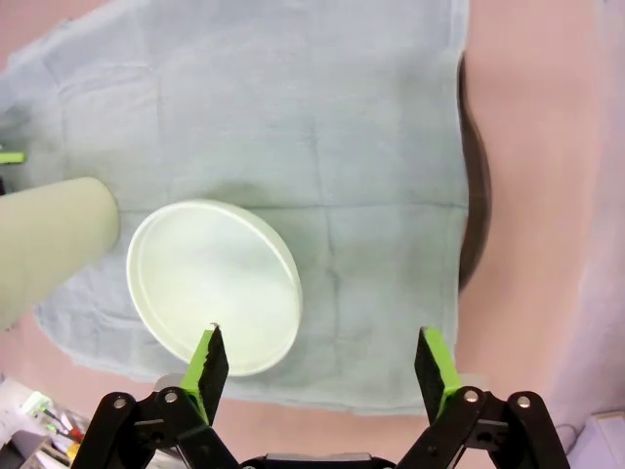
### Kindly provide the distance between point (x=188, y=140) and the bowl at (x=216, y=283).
97 mm

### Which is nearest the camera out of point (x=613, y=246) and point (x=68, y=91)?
Point (x=68, y=91)

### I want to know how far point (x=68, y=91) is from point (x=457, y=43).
289 mm

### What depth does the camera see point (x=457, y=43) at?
154 mm

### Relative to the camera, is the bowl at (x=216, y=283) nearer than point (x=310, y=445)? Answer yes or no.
Yes

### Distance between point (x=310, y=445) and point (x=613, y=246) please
1349 mm

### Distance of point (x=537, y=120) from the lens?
182 mm

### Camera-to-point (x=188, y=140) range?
221 mm

